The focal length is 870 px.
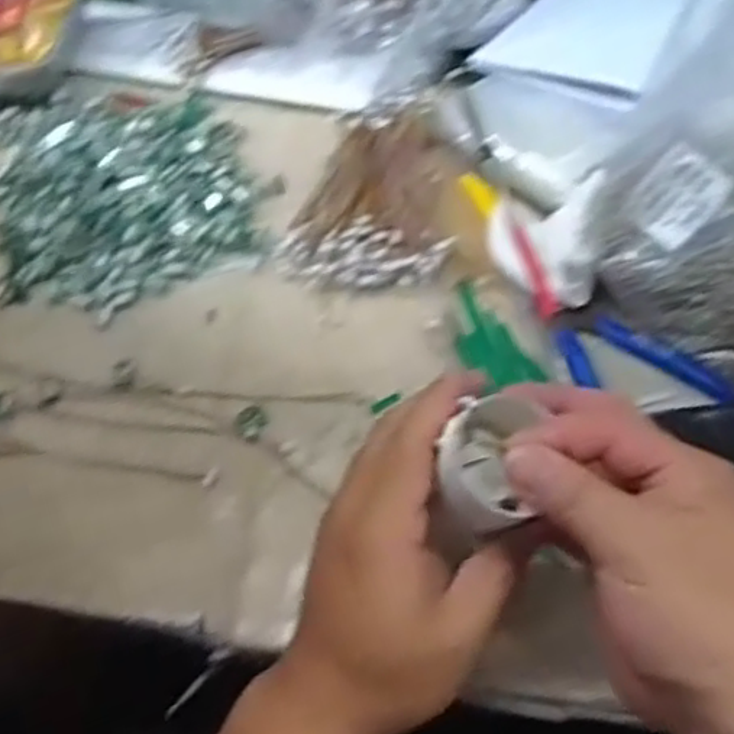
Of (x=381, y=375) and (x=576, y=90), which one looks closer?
(x=381, y=375)

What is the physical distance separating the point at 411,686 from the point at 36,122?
1.673 ft

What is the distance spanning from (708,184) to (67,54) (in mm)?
525

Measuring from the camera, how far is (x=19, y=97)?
0.685 m

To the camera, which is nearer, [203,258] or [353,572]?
[353,572]

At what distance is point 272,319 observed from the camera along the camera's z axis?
558 mm

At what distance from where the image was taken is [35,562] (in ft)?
1.536

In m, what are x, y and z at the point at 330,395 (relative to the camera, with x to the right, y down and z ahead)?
(-0.023, 0.015, 0.532)

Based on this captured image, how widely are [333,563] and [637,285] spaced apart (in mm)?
245

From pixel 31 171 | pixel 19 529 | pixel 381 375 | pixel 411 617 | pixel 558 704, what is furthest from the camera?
pixel 31 171

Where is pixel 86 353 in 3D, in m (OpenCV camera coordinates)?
(-0.179, -0.009, 0.546)

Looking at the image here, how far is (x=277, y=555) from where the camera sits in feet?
1.563

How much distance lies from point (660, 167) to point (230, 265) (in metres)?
0.276

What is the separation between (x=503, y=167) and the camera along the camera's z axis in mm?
578

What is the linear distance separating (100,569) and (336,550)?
0.155 meters

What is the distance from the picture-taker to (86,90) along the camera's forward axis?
0.683 metres

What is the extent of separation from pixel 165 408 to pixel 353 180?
21.5cm

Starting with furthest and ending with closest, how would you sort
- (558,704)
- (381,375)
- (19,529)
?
(381,375) > (19,529) > (558,704)

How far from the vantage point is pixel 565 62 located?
0.802m

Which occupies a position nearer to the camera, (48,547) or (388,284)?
(48,547)

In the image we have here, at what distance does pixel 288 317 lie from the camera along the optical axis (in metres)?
0.557

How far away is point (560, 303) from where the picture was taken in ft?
1.779

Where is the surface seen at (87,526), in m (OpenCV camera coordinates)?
(-0.155, 0.086, 0.484)
